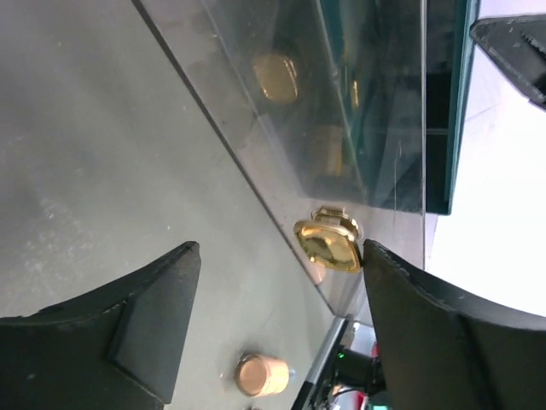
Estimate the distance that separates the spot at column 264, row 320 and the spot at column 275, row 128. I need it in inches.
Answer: 8.0 inches
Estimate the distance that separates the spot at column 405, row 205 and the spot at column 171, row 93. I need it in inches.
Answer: 8.9 inches
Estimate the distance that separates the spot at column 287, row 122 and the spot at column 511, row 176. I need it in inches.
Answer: 21.0 inches
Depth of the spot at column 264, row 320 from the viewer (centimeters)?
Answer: 36.0 centimeters
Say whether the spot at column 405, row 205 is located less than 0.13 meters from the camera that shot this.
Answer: No
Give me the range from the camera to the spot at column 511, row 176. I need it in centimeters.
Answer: 61.1 centimeters
